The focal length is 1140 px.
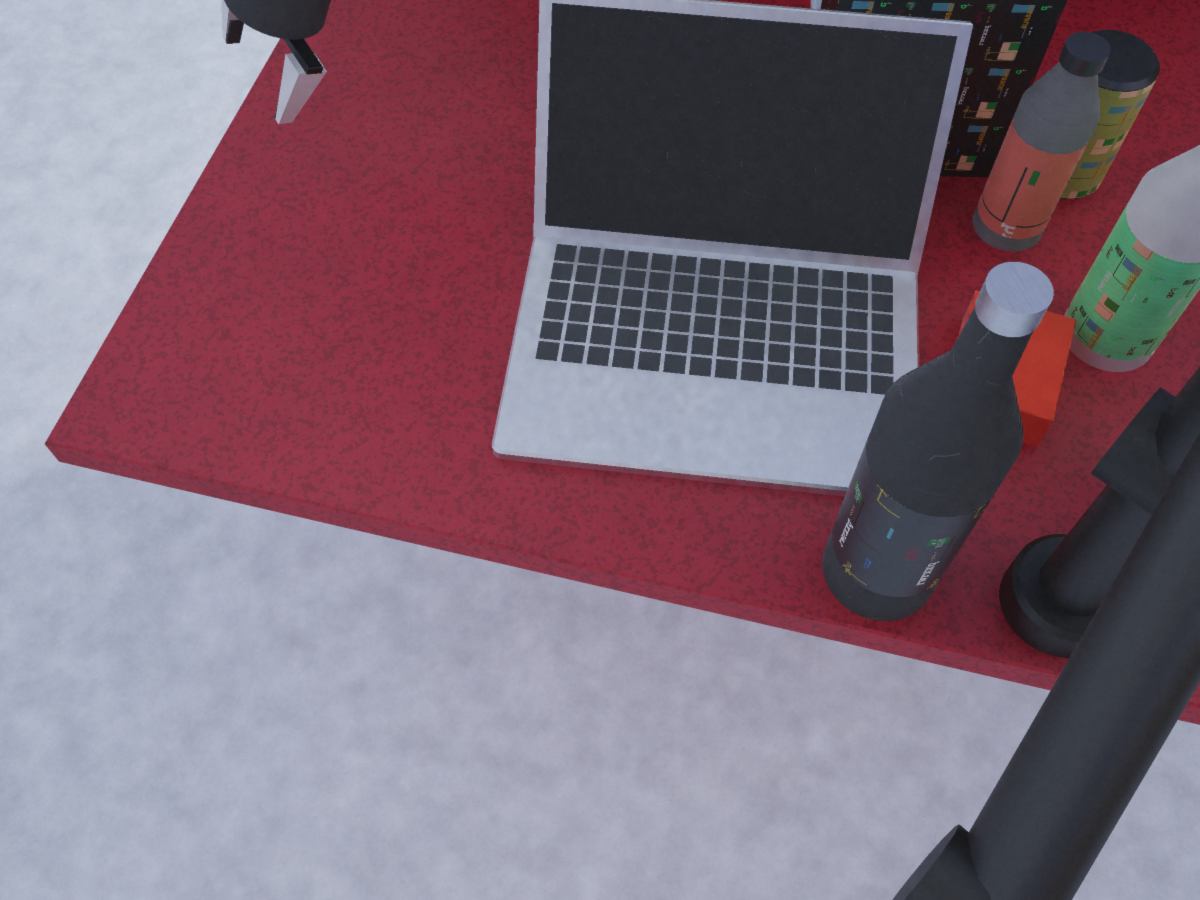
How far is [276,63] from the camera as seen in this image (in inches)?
40.25

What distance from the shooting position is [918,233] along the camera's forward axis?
868mm

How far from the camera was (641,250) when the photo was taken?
89.6 centimetres

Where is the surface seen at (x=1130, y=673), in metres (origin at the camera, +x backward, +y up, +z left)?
(-0.426, -0.084, -0.199)

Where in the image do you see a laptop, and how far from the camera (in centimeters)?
[725,236], 88.6 centimeters

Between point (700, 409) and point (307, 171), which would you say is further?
point (307, 171)

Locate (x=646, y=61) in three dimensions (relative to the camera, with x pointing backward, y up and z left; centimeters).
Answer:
(-82.2, 28.1, -3.4)

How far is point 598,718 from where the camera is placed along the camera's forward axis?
159.4 cm

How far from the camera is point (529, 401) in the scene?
2.702ft

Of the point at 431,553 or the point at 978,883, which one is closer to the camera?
the point at 978,883

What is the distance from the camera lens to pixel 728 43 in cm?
80.9

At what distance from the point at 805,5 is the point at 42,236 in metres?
1.548

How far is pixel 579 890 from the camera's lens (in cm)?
147.8

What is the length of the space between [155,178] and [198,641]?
0.943m

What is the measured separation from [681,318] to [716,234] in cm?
7.8

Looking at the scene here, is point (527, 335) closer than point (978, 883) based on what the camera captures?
No

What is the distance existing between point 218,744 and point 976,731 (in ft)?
3.458

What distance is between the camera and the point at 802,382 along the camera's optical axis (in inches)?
32.70
